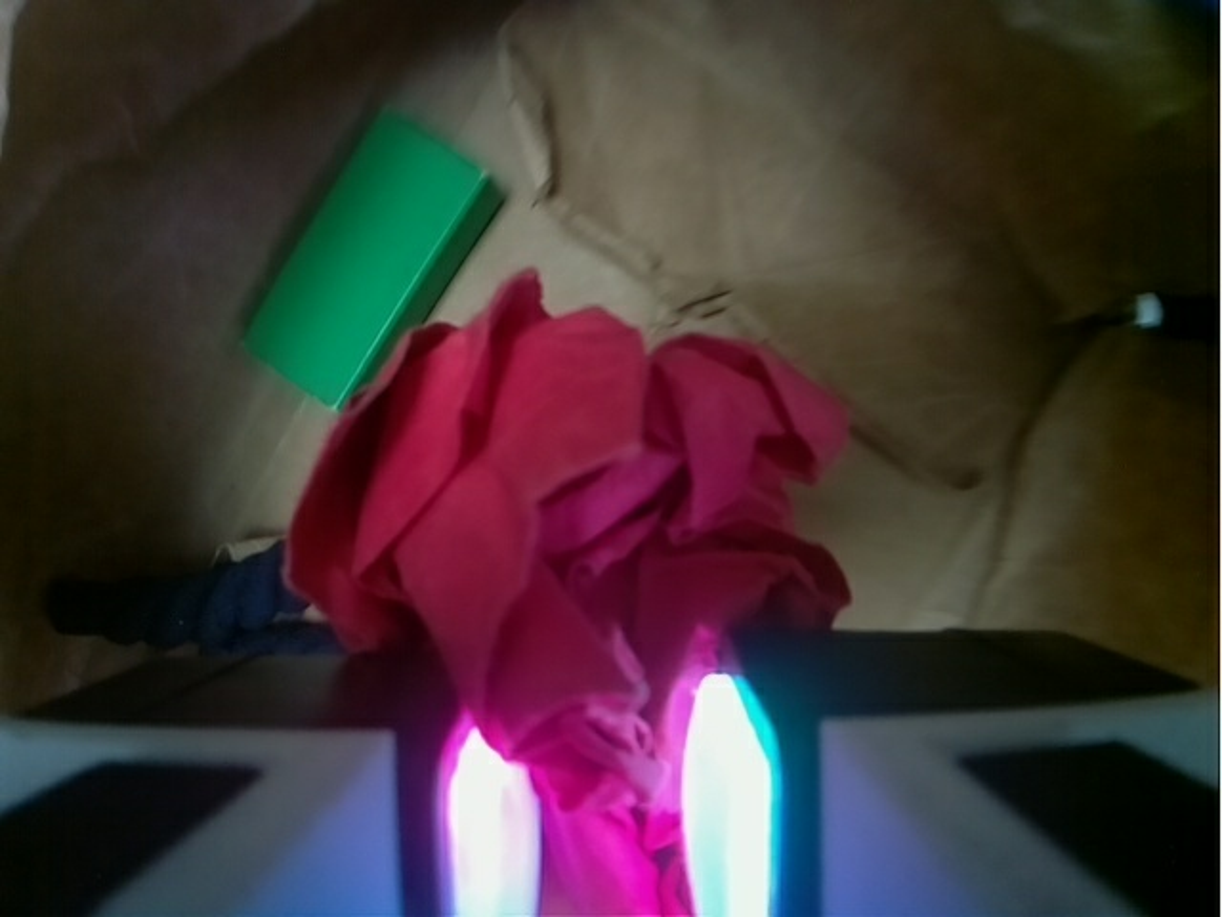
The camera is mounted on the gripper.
| object width the green block at 409,209 | 32 mm |
| the green block at 409,209 estimated length | 61 mm |
